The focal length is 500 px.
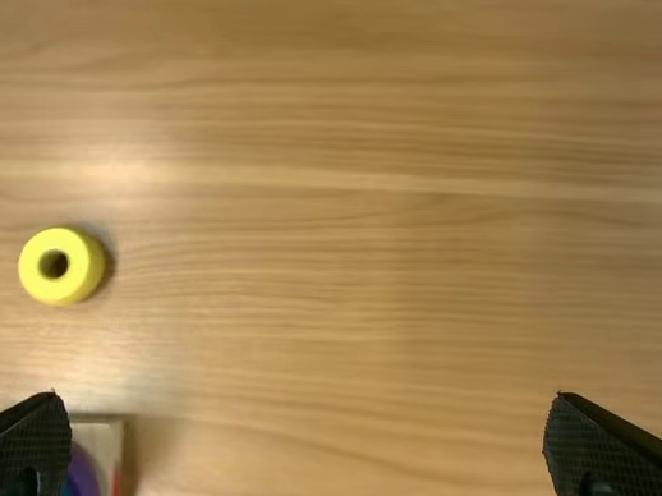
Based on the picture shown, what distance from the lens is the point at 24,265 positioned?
0.939 ft

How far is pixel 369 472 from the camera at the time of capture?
0.970 feet

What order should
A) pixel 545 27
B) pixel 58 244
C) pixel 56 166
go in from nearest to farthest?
pixel 58 244 → pixel 56 166 → pixel 545 27

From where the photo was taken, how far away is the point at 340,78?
1.081 feet

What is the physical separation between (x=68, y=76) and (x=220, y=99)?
10.6 centimetres

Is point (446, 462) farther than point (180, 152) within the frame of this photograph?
No

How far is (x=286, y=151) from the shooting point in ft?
1.054

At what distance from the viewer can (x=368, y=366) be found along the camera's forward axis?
0.999 ft

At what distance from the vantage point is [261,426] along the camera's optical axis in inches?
11.70

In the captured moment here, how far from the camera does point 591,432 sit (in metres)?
0.082

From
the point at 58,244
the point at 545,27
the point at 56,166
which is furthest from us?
the point at 545,27

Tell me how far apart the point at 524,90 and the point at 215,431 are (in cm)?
29.5

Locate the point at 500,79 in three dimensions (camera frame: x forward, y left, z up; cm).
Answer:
(33.4, -11.3, 11.2)

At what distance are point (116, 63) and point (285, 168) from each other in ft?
0.451

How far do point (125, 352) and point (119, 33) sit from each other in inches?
8.44

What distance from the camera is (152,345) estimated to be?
0.988ft

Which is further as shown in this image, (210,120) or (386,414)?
(210,120)

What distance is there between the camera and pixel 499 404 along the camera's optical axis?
30.4cm

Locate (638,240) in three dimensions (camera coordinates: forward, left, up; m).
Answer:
(0.322, -0.194, 0.005)

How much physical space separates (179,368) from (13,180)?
0.544 feet

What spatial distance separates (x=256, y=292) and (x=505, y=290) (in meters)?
0.155

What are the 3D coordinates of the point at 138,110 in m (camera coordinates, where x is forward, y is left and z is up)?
(0.322, 0.128, 0.092)
